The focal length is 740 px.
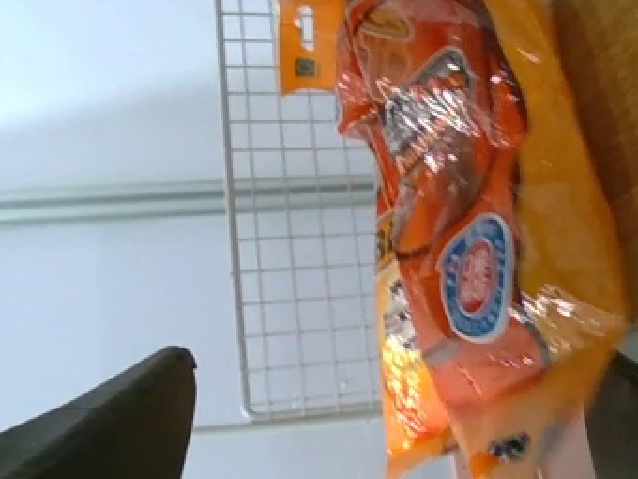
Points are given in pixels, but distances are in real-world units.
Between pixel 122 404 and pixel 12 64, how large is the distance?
1.711ft

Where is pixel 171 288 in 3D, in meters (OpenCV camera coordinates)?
(-0.153, 0.052, 0.798)

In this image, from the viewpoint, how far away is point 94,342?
0.772m

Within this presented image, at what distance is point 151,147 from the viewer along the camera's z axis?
728 millimetres

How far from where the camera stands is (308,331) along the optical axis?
79.9 centimetres

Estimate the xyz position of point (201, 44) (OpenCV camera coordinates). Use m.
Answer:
(-0.087, -0.147, 0.572)

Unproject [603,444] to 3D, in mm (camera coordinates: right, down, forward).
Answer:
(52, 38, 129)

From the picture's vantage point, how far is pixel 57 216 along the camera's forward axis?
80.4cm

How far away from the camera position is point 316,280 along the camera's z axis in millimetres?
821

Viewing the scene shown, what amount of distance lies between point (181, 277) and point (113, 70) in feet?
0.888

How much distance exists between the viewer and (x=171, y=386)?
0.135 metres

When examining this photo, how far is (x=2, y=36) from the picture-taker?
1.764 feet

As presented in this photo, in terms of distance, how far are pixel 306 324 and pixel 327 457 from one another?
142 millimetres

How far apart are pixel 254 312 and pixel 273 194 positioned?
134 millimetres

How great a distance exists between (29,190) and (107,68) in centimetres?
24.6

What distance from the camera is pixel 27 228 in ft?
2.618

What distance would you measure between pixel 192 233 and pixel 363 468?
31.1cm

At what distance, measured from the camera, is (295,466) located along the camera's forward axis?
761mm
